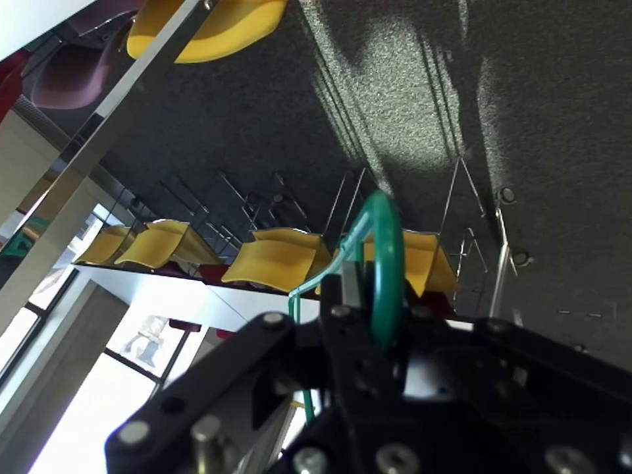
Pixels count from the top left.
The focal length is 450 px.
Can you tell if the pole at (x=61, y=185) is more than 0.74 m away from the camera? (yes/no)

no

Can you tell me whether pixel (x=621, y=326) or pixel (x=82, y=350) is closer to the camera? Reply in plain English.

Closer: pixel (x=621, y=326)

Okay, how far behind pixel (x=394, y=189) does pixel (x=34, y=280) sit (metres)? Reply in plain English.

1.0 m farther.

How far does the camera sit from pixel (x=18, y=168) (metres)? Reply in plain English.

Close to 3.3 m.

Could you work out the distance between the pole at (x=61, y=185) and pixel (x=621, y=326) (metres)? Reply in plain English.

~3.1 m

